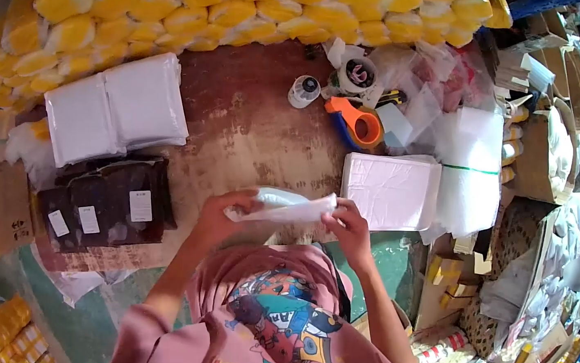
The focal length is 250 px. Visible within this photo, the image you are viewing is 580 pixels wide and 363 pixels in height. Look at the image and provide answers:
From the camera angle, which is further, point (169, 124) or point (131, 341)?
point (169, 124)

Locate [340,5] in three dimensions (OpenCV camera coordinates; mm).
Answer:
(114, -363, 421)

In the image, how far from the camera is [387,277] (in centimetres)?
157.3

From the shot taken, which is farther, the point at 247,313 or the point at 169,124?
the point at 169,124

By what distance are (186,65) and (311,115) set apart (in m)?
0.354

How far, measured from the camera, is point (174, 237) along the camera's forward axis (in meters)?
0.621

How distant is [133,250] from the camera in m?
0.600

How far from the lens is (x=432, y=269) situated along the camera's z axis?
145.7 centimetres

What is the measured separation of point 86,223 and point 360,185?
2.252 feet

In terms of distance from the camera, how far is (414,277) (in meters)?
1.541

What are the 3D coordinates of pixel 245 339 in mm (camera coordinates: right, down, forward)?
(-54, 206, 280)

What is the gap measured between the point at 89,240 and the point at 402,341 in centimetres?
71.9

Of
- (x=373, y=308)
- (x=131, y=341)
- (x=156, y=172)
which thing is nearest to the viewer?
(x=131, y=341)

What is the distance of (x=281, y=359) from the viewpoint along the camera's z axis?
0.791 feet

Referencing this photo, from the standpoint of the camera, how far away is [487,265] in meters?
1.185

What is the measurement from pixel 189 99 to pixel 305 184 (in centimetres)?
37.6

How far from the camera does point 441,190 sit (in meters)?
0.641

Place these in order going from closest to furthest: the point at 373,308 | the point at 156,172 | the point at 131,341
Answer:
the point at 131,341
the point at 373,308
the point at 156,172

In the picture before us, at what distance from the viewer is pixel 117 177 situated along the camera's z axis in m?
0.459

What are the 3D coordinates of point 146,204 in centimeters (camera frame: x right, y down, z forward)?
(-30.8, 4.6, 48.1)

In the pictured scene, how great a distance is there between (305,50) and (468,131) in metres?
0.498

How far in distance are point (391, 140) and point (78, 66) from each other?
2.587 ft

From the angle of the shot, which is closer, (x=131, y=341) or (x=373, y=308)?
(x=131, y=341)
